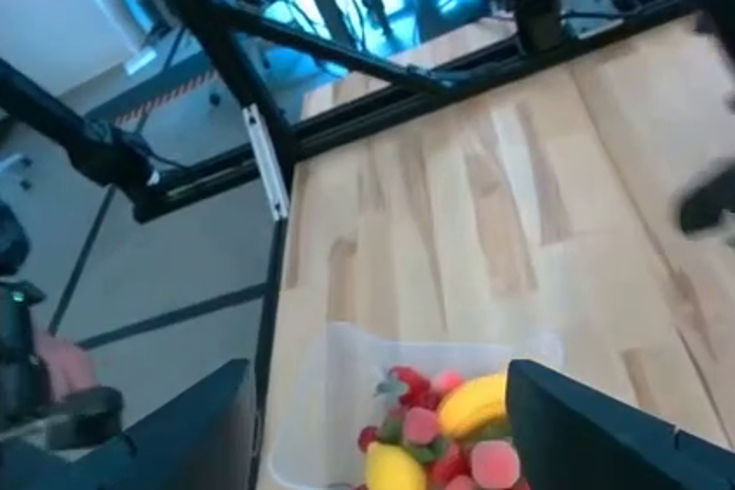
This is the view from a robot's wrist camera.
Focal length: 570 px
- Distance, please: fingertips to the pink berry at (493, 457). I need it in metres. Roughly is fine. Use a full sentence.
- The distance separating the pink berry at (493, 457) from the fingertips is 0.30 m.
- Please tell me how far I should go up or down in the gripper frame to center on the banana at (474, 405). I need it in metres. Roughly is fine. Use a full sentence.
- The TCP, moving up or down in the end effector's frame to center on the banana at (474, 405), needs to go 0.17 m down.
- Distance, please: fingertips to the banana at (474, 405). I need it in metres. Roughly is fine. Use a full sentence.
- The distance separating the banana at (474, 405) from the fingertips is 0.33 m.
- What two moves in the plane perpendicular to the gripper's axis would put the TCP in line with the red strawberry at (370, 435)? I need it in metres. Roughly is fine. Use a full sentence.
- The alignment correction needed for the red strawberry at (370, 435) in the end effector's frame is 0.01 m to the right and 0.22 m down.
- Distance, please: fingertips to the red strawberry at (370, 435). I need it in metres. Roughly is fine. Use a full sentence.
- The distance separating the red strawberry at (370, 435) from the fingertips is 0.36 m.
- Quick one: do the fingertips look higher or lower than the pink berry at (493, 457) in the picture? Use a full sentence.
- In the picture, the fingertips appear higher than the pink berry at (493, 457).
